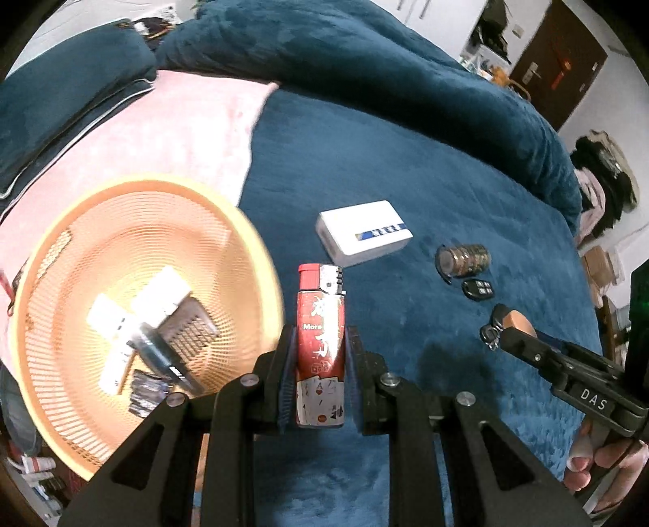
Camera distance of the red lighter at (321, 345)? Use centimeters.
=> Approximately 11.0 cm.
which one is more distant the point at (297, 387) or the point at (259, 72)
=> The point at (259, 72).
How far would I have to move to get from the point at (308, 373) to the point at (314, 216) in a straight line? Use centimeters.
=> Approximately 25.6 cm.
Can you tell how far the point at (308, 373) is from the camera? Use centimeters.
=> Approximately 10.7 cm.
